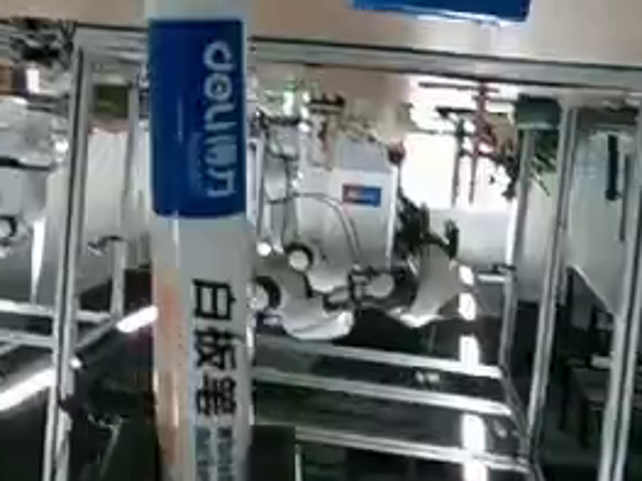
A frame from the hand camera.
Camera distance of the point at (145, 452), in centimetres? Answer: Roughly 13.9 centimetres.
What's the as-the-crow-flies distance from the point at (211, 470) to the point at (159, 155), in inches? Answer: Roughly 1.8 inches.
